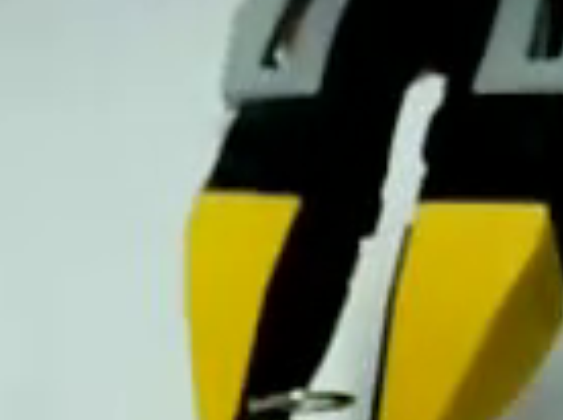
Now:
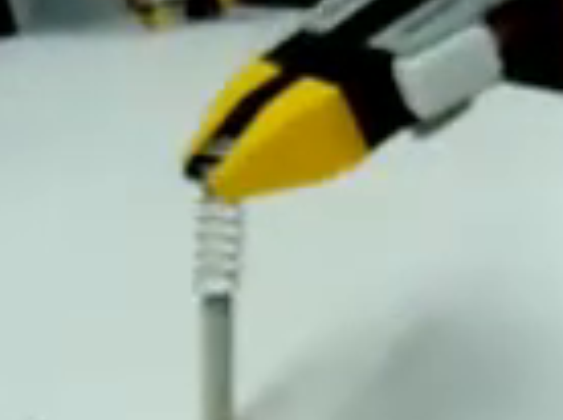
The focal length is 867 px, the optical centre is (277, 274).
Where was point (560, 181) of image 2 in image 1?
hidden
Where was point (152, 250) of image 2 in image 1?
out of view
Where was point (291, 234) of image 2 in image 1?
out of view
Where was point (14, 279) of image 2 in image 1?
out of view
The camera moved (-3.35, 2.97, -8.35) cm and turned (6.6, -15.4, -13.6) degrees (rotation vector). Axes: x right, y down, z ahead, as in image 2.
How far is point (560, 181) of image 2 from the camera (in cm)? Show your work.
Same point in image 1: hidden, so can't triangulate
Estimated depth ~ 66.2 cm
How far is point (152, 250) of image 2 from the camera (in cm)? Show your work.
Same point in image 1: out of view, so can't triangulate
Estimated depth ~ 49.0 cm
